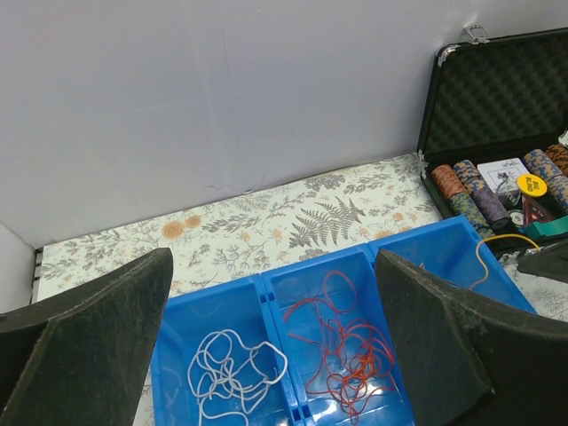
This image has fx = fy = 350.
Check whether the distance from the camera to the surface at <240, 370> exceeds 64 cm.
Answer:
no
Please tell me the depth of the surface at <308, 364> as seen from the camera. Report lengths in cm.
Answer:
48.9 cm
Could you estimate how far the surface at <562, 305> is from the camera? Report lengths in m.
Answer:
0.524 m
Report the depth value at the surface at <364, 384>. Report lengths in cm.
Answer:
46.6 cm
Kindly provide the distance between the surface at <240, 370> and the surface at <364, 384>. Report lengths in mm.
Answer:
170 mm
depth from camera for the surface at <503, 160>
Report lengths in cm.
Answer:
66.6 cm
